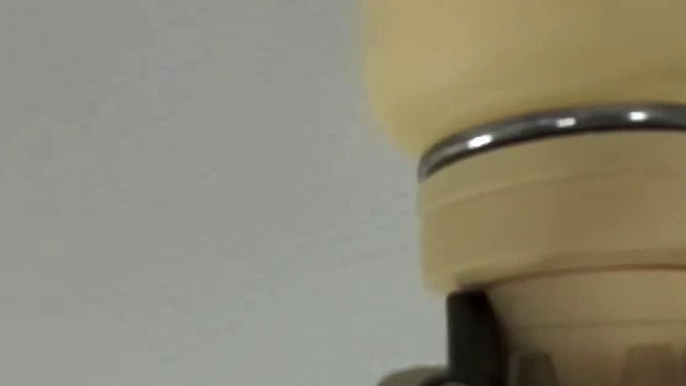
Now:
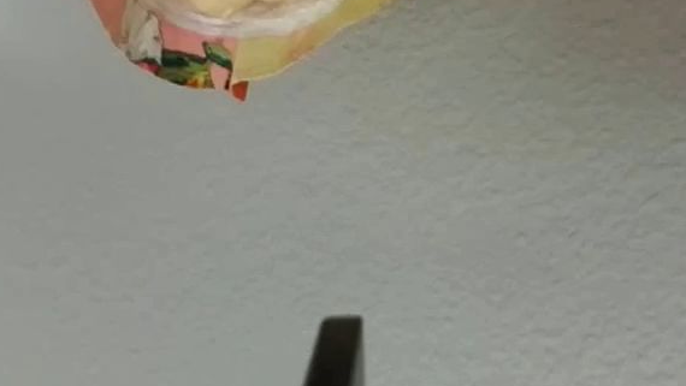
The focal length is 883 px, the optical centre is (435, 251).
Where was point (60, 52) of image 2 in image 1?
out of view
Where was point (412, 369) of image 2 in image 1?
hidden
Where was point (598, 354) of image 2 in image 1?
hidden
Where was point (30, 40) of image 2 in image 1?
out of view
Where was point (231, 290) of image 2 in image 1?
[239, 47]
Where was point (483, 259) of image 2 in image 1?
out of view
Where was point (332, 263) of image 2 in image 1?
[325, 2]
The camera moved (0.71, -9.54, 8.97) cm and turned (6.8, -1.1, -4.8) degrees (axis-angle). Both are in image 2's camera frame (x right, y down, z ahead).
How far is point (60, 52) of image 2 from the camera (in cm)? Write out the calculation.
Match in image 1: out of view, so can't triangulate
Depth by eye ~ 68.3 cm
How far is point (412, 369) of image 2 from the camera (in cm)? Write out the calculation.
Match in image 1: hidden, so can't triangulate
Depth by eye ~ 39.9 cm
